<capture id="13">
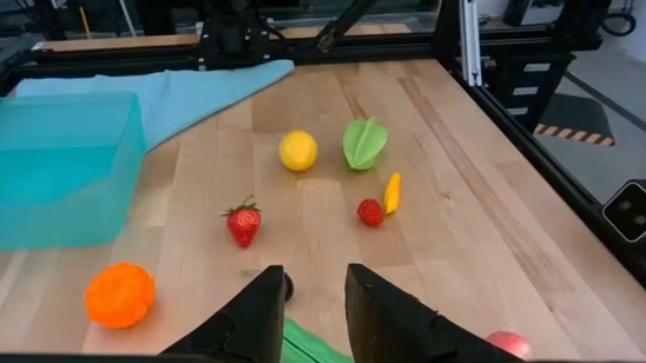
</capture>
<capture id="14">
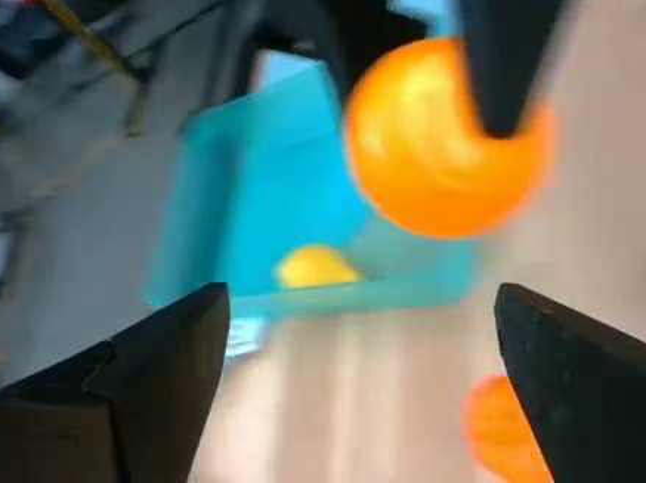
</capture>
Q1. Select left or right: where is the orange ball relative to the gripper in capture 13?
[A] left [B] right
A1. A

